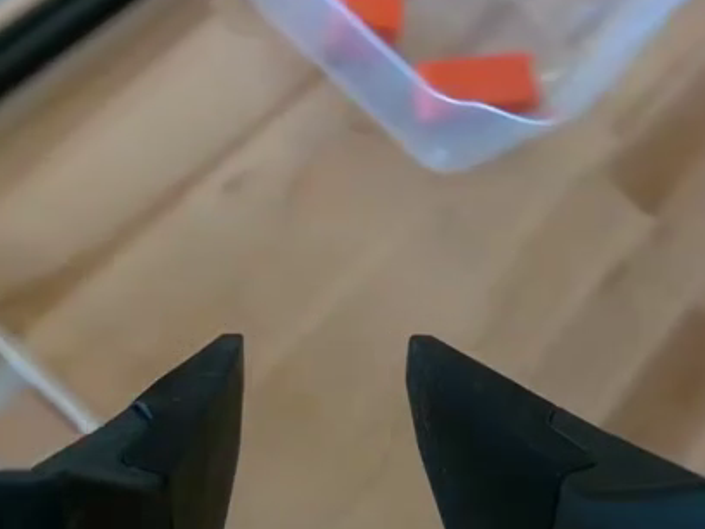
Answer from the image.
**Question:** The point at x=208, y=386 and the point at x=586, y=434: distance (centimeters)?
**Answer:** Roughly 5.0 centimetres

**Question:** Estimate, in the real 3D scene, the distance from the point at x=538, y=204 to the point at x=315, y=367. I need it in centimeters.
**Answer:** Roughly 14.7 centimetres

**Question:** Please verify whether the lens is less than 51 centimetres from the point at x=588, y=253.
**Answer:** Yes

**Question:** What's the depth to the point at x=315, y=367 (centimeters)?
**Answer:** Roughly 26.2 centimetres

